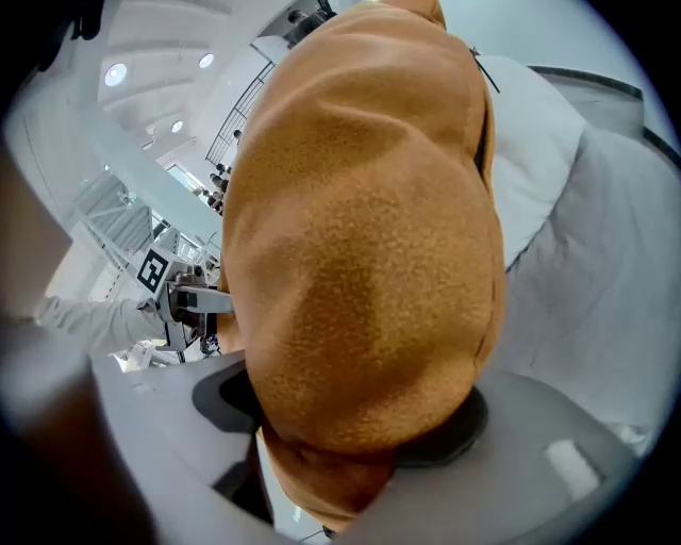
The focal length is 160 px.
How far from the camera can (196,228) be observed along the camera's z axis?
3.252ft

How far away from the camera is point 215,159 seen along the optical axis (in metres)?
5.630

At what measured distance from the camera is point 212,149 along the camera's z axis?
5257 millimetres
